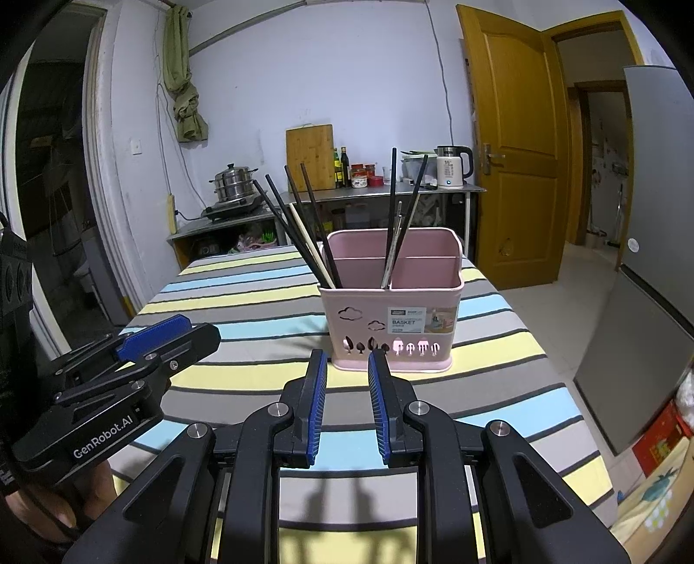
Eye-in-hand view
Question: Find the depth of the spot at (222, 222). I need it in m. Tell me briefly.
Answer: I'd say 1.31 meters.

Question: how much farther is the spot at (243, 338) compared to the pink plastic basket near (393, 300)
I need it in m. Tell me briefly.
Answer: Around 0.13 meters, I think.

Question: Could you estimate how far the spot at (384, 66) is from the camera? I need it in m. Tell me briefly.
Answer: 1.27 meters, roughly.

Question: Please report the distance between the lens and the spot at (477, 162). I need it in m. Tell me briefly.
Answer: The depth is 1.29 meters.

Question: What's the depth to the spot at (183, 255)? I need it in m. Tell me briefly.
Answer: Estimated at 1.45 meters.

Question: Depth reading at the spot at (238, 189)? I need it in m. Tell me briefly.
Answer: Looks like 1.39 meters.

